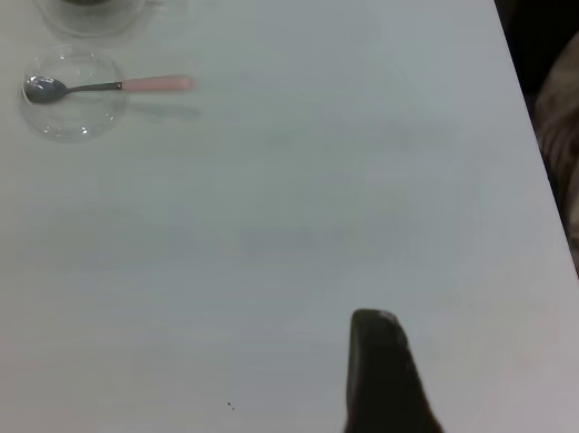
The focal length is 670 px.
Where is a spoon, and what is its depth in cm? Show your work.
Position in the image: (41, 89)
Edge pixels: (23, 89), (184, 89)
Size in pixels = 184 - 23 = 161 px
Real size ≈ 13.2 cm
Distance from the camera = focal length × real size / size in pixels = 670 × 13.2 / 161 = 54.9 cm
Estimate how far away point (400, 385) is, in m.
0.096
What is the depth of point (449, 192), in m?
0.517
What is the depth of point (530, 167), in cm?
52.8
